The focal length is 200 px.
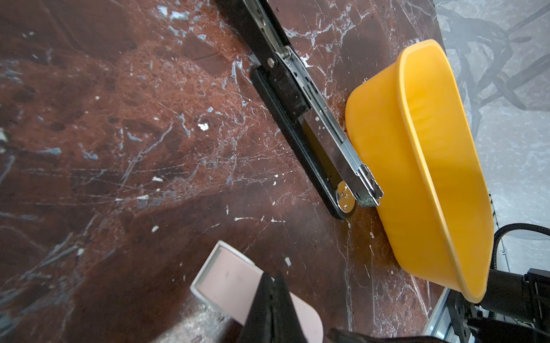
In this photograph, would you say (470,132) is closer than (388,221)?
No

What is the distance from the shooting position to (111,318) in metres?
0.096

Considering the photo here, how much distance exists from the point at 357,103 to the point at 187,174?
171mm

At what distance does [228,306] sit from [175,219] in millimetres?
54

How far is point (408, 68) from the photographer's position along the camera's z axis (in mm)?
236

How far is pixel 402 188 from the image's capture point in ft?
0.609

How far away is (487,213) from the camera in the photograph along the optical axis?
261mm

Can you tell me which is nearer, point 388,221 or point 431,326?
point 388,221

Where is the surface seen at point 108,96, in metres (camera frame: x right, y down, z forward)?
(-0.090, -0.038, 0.105)

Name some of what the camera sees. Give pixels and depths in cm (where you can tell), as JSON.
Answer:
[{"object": "back wall", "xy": [510, 135]}, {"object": "short pale pink stapler", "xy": [229, 275], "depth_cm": 10.4}]

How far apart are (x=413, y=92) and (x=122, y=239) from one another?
34.5 cm

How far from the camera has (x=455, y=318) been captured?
1.000 feet

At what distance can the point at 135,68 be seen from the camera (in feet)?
0.374

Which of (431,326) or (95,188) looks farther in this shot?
(431,326)

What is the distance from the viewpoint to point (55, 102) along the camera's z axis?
94mm

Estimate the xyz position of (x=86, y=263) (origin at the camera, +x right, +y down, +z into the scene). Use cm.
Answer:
(-9.0, 4.1, 9.3)

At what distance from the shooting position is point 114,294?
98 millimetres
